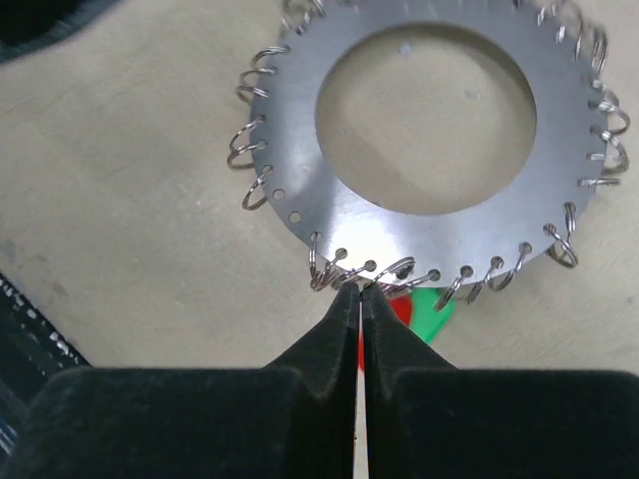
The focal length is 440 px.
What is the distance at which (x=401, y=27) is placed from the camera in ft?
0.621

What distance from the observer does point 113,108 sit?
9.10 inches

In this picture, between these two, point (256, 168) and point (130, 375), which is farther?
point (256, 168)

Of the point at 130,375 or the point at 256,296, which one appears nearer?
the point at 130,375

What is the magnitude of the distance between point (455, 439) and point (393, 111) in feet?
0.614

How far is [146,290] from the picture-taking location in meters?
0.238

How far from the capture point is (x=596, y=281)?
0.188 meters

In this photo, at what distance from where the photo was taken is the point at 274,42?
8.25 inches

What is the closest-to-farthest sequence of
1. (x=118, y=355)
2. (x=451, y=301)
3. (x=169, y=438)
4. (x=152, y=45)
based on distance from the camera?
(x=169, y=438)
(x=451, y=301)
(x=152, y=45)
(x=118, y=355)

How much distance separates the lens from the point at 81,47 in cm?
23.2

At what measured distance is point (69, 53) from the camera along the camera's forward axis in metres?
0.233

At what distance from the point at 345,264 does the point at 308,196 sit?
3.4 centimetres

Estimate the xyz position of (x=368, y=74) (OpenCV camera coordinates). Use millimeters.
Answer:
(23, -75, 201)

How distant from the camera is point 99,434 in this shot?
0.033 meters

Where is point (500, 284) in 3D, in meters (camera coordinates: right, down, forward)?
(0.082, 0.021, 0.193)

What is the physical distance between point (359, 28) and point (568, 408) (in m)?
0.190

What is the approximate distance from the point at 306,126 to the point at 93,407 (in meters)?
0.173

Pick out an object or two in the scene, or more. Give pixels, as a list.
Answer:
- keyring [436, 237]
